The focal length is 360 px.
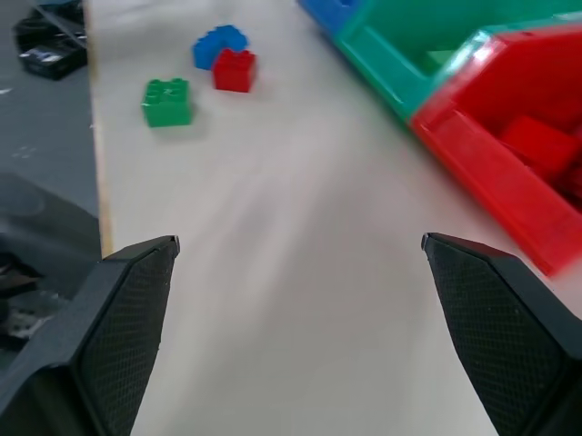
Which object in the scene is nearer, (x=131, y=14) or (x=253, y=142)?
(x=253, y=142)

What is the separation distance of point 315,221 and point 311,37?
0.24 m

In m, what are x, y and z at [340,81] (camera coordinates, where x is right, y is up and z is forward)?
(0.048, 0.118, 0.314)

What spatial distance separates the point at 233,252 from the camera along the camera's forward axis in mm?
198

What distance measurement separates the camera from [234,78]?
29.3 cm

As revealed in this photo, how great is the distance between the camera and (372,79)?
0.876ft

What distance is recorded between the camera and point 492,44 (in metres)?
0.20

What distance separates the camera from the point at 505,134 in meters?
0.20

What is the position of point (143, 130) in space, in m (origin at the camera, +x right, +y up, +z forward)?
(-0.105, 0.064, 0.265)

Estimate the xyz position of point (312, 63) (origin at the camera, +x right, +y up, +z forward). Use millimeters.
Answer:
(25, 143, 334)

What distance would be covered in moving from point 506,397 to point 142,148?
247 mm

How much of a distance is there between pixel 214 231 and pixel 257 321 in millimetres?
61

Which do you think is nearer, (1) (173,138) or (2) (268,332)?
(2) (268,332)

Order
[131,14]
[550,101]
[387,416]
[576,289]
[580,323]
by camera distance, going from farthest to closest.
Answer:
[131,14]
[550,101]
[576,289]
[387,416]
[580,323]

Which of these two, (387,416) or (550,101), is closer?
(387,416)

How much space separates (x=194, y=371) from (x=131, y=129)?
0.19m

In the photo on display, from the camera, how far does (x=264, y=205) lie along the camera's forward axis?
221mm

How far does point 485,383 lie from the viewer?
2.93 inches

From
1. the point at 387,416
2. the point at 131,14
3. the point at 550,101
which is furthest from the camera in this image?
the point at 131,14

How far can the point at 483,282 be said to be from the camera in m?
0.08

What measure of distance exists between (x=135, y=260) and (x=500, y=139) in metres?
0.21

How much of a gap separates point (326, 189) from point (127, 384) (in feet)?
0.59

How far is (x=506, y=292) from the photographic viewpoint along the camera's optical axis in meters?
0.07
